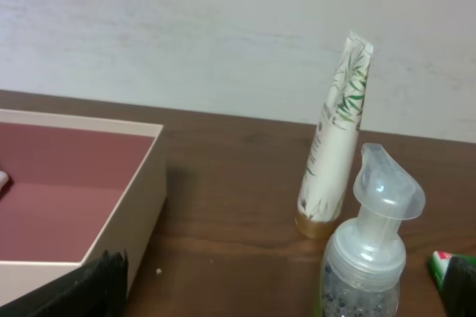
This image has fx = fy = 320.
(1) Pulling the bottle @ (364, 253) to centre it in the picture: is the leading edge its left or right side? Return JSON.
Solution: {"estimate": "left"}
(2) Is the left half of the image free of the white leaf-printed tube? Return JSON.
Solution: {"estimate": "yes"}
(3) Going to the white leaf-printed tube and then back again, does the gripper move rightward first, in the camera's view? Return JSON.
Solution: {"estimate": "yes"}
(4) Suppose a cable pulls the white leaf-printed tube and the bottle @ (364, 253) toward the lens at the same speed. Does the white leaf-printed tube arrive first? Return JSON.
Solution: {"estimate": "no"}
